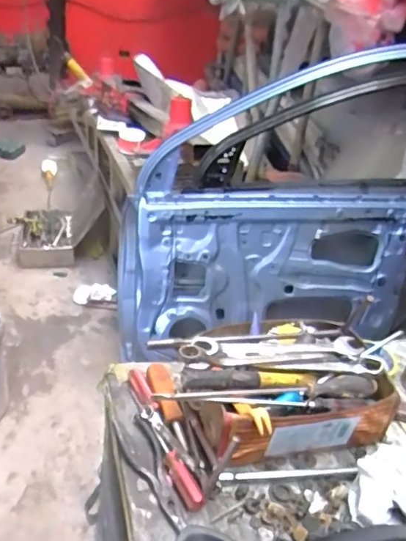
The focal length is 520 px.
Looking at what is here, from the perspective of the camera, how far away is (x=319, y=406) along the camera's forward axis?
651mm

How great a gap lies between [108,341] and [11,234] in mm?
811

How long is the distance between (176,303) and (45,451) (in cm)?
60.7

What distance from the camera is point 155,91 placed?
2318mm

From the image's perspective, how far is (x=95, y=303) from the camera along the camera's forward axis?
209.0 centimetres

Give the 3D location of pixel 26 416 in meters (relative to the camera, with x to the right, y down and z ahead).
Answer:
(-0.564, 0.468, 1.612)

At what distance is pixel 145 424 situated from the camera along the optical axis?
689mm

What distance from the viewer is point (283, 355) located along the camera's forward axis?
68.5 cm

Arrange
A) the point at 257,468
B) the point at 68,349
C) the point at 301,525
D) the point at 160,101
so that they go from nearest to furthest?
the point at 301,525, the point at 257,468, the point at 68,349, the point at 160,101

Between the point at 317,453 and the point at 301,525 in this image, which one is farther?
the point at 317,453

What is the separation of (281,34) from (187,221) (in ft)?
3.23

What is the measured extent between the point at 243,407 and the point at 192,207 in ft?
3.45

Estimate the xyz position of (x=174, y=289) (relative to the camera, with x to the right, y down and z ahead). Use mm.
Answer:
(-94, 64, 1700)

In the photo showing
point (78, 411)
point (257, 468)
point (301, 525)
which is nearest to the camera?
point (301, 525)

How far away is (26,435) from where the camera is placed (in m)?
1.57

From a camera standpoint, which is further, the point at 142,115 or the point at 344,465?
the point at 142,115

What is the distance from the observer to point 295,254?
5.494ft

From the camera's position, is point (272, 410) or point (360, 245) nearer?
point (272, 410)

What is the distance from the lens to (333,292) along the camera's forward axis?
5.565 ft

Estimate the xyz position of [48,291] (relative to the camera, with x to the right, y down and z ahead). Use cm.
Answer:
(-65.0, 9.0, 216.1)

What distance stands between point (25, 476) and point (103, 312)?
0.74 m

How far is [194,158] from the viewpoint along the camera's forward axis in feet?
5.93

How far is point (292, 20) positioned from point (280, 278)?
95.3 centimetres
